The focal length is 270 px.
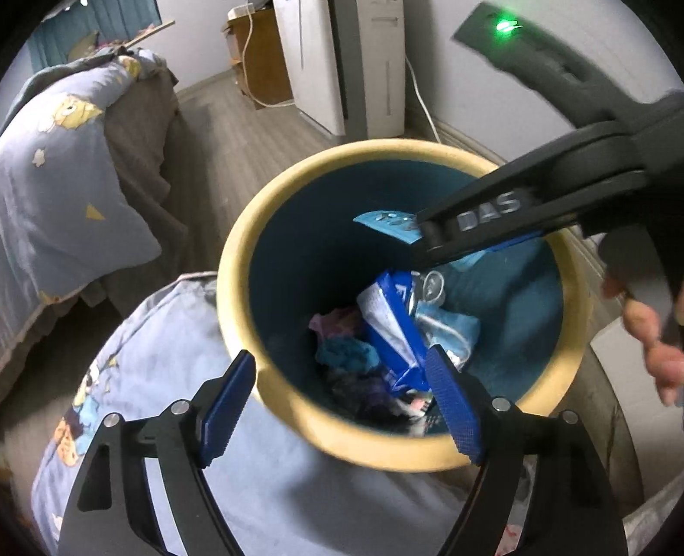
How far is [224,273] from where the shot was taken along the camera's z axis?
159 millimetres

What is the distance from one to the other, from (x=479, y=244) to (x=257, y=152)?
85.2 centimetres

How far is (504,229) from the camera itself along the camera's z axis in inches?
2.84

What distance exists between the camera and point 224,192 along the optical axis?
0.661m

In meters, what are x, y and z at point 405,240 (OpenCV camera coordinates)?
(0.041, -0.024, 0.167)

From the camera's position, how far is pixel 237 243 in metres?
0.173

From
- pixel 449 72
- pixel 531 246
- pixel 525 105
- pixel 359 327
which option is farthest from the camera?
pixel 449 72

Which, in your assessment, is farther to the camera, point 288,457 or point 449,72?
point 449,72

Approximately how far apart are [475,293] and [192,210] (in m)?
0.703

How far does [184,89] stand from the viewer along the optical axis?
1.820m

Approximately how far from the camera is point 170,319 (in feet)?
0.573

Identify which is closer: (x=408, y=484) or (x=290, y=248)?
(x=408, y=484)

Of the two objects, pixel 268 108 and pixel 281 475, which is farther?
pixel 268 108

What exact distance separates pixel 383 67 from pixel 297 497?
0.809 meters

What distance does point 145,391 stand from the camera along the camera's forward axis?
141mm

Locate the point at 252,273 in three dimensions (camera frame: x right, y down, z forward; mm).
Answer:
(-61, -3, 176)

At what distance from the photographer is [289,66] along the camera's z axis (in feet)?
2.227

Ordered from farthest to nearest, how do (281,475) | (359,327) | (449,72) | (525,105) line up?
1. (449,72)
2. (525,105)
3. (359,327)
4. (281,475)

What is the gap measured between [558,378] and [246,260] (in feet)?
0.676

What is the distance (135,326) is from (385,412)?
0.278 metres

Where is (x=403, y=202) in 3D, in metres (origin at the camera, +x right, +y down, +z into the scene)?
(0.065, -0.080, 0.269)

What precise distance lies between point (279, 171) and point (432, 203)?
1.785ft

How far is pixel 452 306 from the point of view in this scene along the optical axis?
1.094ft
